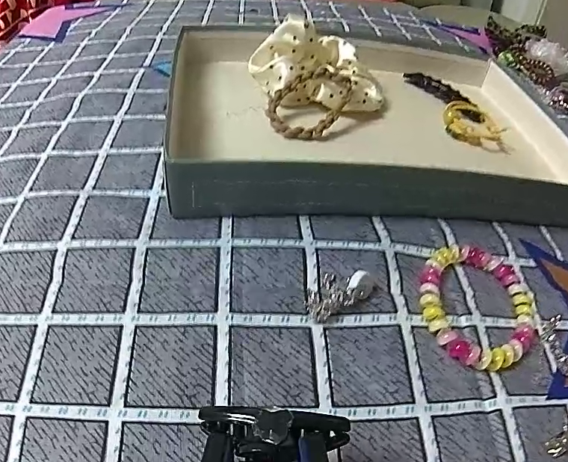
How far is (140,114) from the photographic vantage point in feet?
1.019

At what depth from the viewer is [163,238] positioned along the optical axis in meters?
0.218

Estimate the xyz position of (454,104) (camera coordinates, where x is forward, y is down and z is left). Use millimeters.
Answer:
(346, -107, -135)

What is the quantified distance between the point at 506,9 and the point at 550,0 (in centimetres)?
19.6

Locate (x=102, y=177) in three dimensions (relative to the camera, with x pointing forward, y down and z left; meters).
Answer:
(0.254, -0.034, 0.105)

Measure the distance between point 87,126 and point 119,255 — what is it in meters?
0.136

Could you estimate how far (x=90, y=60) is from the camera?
38.8 centimetres

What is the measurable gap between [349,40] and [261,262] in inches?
10.34

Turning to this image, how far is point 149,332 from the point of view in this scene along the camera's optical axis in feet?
0.591

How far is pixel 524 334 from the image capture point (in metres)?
0.193

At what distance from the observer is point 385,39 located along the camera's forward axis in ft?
1.275

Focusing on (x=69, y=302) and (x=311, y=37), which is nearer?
(x=69, y=302)

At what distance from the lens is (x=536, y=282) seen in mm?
229

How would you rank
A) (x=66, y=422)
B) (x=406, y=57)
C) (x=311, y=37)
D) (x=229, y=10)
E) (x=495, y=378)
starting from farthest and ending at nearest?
(x=229, y=10) > (x=406, y=57) > (x=311, y=37) > (x=495, y=378) > (x=66, y=422)

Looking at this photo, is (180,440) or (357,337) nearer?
(180,440)

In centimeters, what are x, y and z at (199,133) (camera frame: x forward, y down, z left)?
(28.7, -6.3, 5.2)

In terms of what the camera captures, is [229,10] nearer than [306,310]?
No

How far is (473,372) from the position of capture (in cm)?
18.1

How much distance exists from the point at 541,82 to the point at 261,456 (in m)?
0.562

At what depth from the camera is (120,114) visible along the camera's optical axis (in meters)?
0.308

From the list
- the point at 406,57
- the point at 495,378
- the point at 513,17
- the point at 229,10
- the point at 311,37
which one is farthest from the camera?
the point at 513,17

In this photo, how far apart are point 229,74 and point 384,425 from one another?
294mm

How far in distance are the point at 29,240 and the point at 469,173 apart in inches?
9.02
